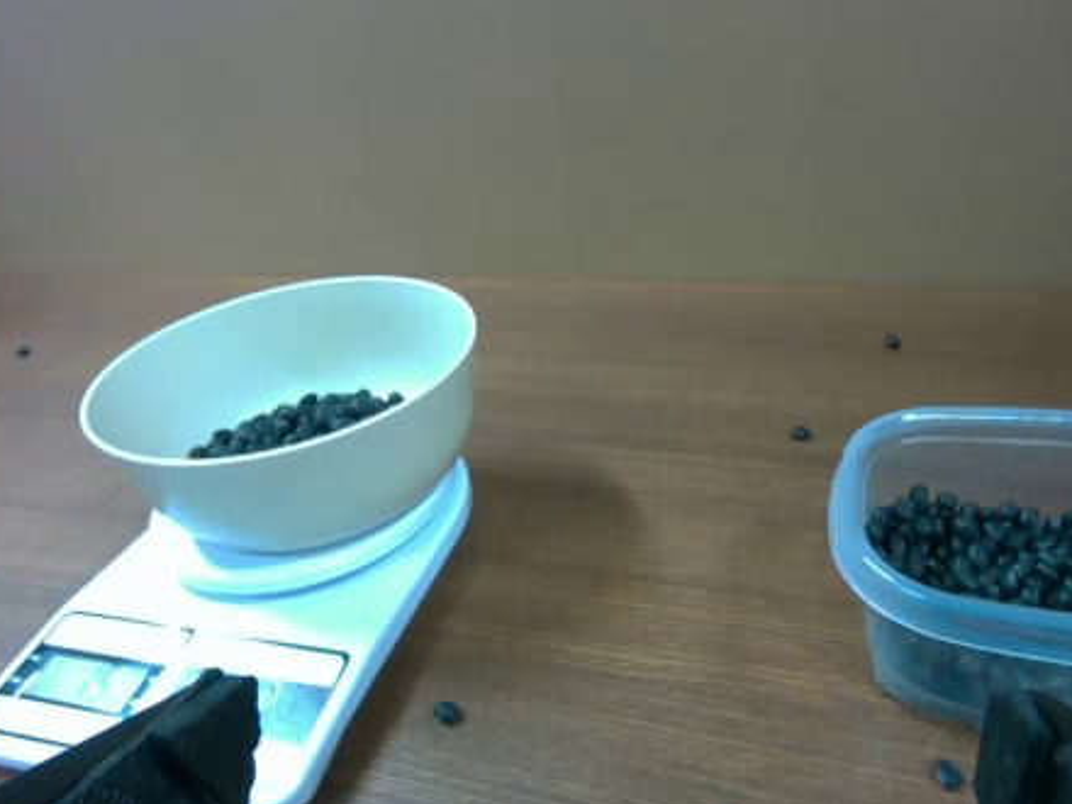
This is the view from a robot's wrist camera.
Width across the white bowl at x=344, y=332, please. Give it in mm. Format: JSON

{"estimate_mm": 134}

What is the distance between the camera and the white scale at x=291, y=620 in mm? Format: JSON

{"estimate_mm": 323}

